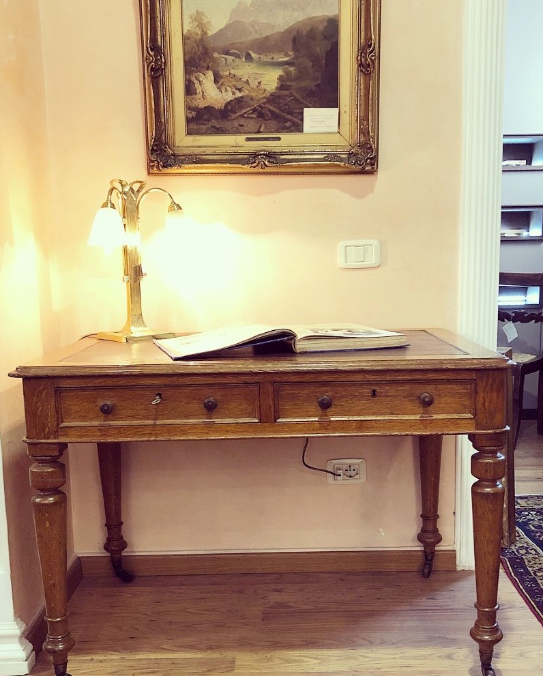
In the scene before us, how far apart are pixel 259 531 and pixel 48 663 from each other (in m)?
0.74

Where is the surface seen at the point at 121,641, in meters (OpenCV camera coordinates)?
(-0.43, 0.88, 1.68)

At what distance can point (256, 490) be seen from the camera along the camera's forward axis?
1988 mm

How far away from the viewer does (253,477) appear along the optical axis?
1983 millimetres

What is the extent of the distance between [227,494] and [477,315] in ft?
3.36

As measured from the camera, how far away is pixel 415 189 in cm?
188

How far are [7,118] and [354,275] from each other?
1.13 m

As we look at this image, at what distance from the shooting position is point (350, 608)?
1.81m

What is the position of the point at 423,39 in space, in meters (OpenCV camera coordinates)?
(0.48, -0.93, 1.81)

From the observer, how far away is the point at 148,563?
201 centimetres

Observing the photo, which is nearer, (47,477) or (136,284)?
(47,477)

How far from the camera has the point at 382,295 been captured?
6.29 ft

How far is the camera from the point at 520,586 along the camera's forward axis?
1933 mm

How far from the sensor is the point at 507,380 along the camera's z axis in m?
1.42

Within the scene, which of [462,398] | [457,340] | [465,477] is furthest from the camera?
[465,477]

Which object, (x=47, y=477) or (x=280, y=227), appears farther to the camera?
(x=280, y=227)

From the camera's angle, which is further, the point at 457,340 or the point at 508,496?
the point at 508,496

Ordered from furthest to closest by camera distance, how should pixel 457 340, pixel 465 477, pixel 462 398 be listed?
pixel 465 477
pixel 457 340
pixel 462 398

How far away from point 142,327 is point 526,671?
4.55 ft

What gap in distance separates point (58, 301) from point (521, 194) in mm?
3135

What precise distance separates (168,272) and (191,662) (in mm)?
1145

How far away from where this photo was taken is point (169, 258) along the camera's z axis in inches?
74.3

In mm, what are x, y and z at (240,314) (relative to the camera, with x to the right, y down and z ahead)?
(-104, -79, 1925)
